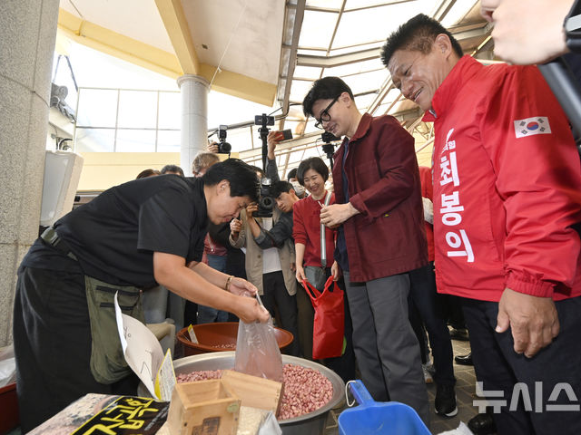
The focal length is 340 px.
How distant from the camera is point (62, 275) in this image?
114 cm

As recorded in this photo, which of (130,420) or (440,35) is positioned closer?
(130,420)

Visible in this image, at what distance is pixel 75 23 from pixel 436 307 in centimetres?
653

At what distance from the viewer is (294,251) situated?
2.54 m

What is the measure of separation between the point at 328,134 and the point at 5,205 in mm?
1814

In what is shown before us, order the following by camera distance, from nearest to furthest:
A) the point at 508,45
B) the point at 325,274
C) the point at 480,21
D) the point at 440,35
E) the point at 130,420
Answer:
the point at 508,45 < the point at 130,420 < the point at 440,35 < the point at 325,274 < the point at 480,21

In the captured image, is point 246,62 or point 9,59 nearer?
point 9,59

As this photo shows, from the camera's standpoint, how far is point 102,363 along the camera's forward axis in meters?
1.12

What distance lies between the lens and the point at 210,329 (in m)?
1.95

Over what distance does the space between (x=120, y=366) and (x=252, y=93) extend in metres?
5.49

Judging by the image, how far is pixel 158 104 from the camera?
864cm

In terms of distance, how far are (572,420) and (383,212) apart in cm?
84

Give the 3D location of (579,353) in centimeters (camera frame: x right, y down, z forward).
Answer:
(59, 28, 67)

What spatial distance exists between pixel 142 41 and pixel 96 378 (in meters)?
5.78

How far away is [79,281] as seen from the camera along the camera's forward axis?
3.79ft

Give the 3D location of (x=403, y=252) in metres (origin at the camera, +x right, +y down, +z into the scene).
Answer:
(0.44, 0.14, 1.31)

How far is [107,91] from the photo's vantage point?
884 centimetres

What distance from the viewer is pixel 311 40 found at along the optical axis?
4465 mm

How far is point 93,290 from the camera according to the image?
115 centimetres

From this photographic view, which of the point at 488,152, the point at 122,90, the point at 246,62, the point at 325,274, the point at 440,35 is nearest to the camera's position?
the point at 488,152

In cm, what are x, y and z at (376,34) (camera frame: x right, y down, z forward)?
(114, -241, 447)

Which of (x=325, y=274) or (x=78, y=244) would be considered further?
(x=325, y=274)

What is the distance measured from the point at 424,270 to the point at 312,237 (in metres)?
0.85
